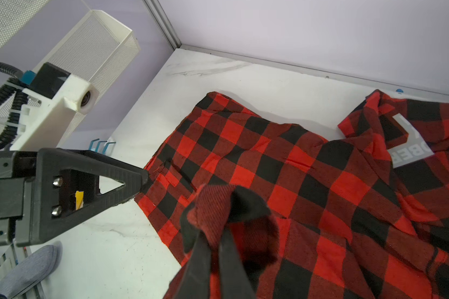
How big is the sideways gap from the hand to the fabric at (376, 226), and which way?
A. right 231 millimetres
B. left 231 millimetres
A. right 231 millimetres

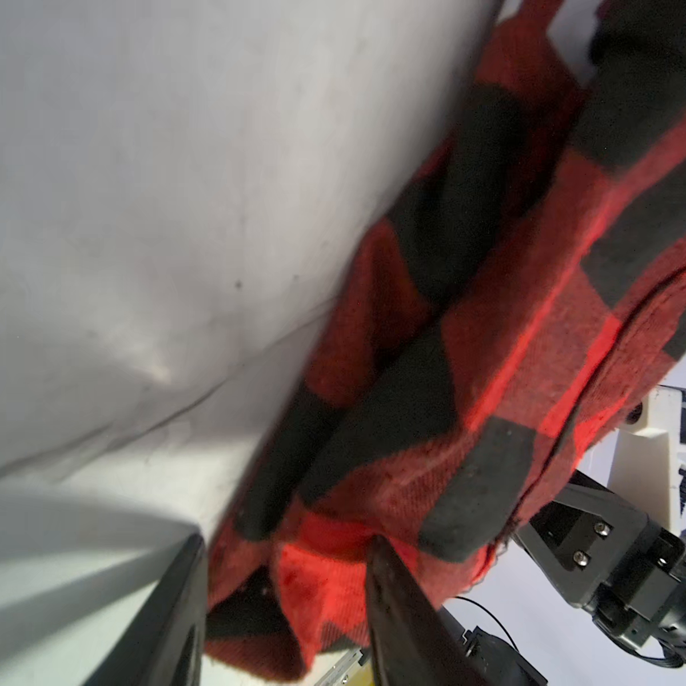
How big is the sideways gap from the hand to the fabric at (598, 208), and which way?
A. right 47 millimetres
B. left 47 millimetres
A. right 47 millimetres

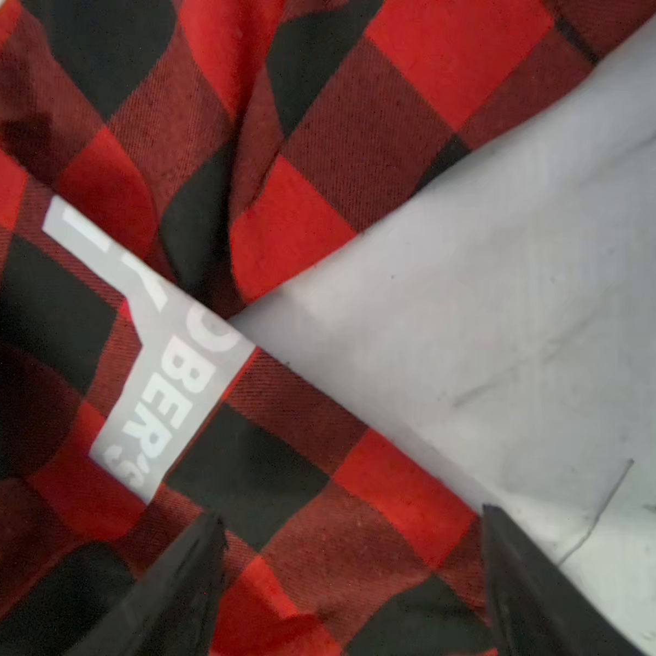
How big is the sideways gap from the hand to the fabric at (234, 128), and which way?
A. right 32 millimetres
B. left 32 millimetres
B. left 32 millimetres

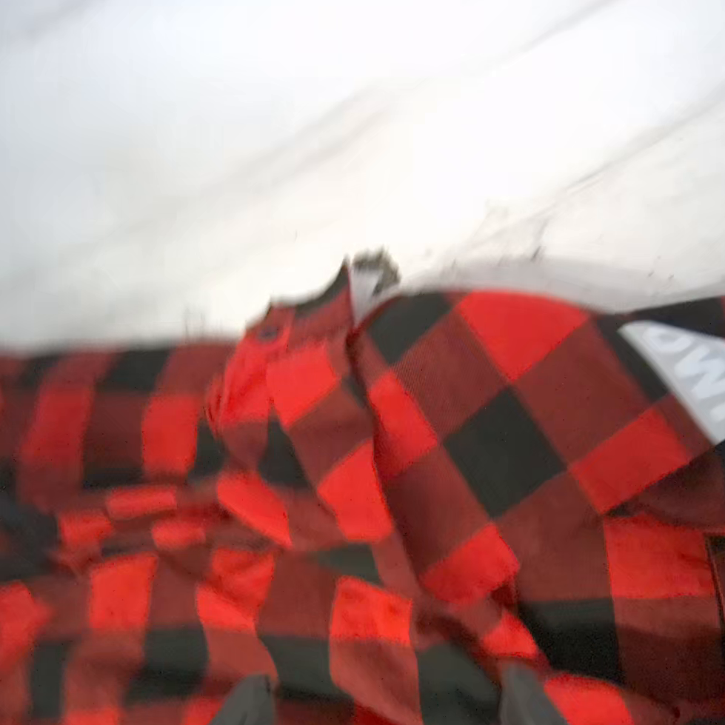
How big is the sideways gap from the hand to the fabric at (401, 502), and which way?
Right 10 millimetres.

